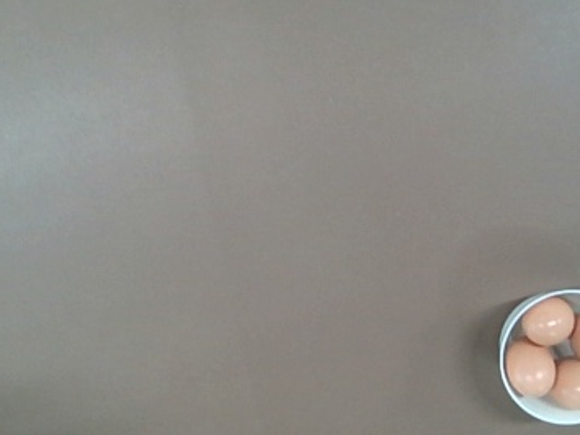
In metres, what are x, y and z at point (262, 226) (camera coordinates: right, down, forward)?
(-0.025, 0.008, 0.577)

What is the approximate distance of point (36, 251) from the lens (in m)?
0.594

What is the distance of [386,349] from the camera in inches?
22.84

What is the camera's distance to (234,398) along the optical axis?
59.6cm

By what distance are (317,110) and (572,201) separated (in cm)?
24.1

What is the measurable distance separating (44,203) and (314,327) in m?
0.274

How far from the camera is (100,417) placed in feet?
1.992

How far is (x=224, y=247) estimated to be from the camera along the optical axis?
22.88 inches

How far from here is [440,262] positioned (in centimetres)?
56.8

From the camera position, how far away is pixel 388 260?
22.51 inches

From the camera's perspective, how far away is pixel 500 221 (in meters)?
0.561

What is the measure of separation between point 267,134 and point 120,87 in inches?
5.46

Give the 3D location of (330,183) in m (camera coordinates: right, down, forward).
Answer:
(0.037, -0.030, 0.568)

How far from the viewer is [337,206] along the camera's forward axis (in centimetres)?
57.0

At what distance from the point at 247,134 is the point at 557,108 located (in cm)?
27.5

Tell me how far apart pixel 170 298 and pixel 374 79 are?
0.272m

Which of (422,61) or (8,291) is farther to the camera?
(8,291)

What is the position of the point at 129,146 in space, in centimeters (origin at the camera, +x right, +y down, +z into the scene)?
(-14.4, -6.4, 57.7)

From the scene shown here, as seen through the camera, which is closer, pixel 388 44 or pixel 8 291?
pixel 388 44

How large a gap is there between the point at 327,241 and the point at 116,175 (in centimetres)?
20.1
